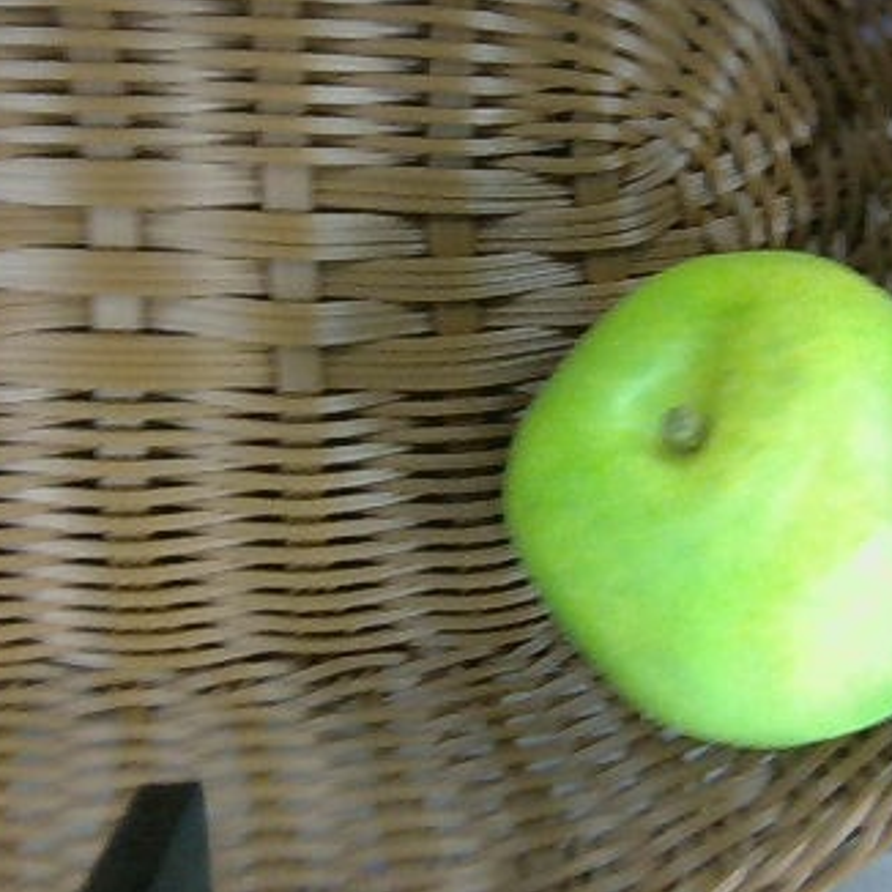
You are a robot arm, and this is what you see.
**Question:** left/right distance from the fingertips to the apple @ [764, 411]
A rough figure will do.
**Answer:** Right by 3 centimeters

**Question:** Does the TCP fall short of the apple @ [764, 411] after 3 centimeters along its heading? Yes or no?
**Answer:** Yes

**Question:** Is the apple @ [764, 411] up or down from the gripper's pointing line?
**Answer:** Up

